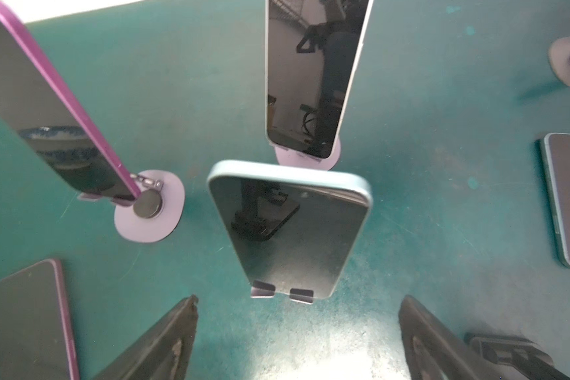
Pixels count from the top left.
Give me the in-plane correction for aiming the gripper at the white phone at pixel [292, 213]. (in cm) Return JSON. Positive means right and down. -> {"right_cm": -0.2, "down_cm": -2.8}
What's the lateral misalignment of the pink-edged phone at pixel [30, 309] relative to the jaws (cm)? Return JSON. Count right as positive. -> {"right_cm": -29.5}
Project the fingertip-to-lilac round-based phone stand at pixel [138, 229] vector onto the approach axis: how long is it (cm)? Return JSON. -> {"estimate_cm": 15.4}
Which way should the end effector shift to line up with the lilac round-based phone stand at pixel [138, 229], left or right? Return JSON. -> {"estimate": "left"}
